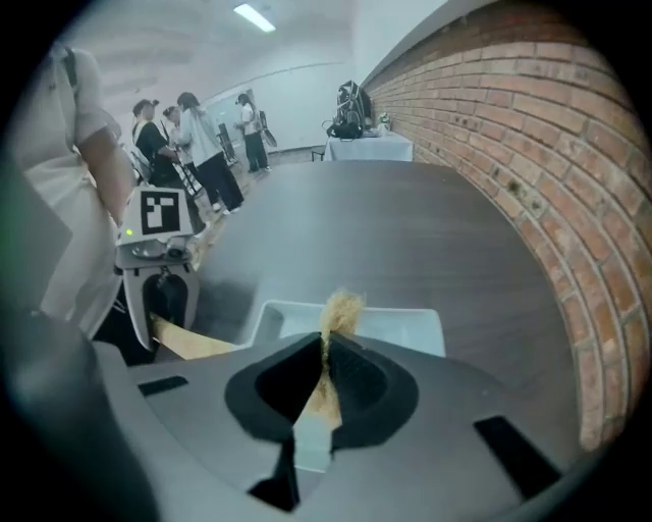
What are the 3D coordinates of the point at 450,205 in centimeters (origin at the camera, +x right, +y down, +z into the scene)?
(33.0, -13.8, 32.7)

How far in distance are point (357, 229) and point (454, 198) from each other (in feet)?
1.101

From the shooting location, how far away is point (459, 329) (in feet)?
0.514

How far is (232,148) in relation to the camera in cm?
292.1

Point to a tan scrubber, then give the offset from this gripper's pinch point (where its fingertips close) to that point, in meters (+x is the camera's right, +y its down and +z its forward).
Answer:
[344,310], offset (0.023, -0.009, 0.017)

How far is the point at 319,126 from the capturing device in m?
2.977

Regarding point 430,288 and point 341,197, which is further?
point 341,197

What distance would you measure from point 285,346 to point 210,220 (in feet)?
7.975

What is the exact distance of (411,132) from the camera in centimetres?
83.5

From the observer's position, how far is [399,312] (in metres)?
0.159

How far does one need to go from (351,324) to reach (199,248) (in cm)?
203.0

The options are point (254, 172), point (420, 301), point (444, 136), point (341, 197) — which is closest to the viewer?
point (420, 301)

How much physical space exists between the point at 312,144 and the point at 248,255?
13.459 feet

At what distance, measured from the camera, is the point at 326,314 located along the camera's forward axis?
0.120m

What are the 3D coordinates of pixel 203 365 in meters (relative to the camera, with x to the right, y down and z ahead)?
(-0.056, 0.049, 0.050)

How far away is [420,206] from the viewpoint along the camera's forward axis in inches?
12.94

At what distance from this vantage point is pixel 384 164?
20.41 inches

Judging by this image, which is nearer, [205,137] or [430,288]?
[430,288]
